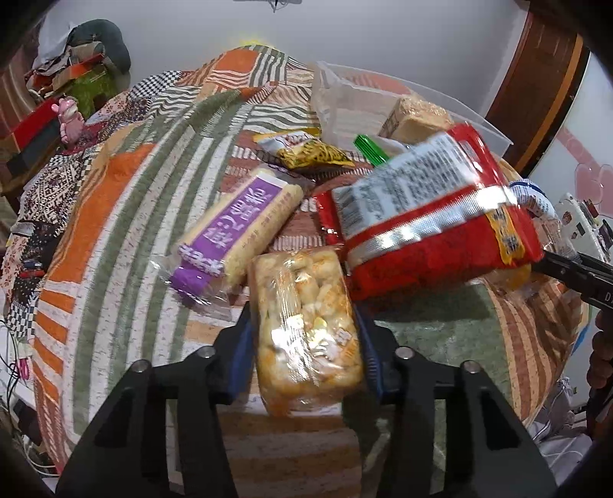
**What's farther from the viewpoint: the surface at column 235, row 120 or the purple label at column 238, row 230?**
the surface at column 235, row 120

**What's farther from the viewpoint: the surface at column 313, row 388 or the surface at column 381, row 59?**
the surface at column 381, row 59

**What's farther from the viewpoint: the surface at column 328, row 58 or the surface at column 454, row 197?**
the surface at column 328, row 58

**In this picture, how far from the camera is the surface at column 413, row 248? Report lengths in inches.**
3.9 in

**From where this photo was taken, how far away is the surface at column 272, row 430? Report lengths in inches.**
3.3 in

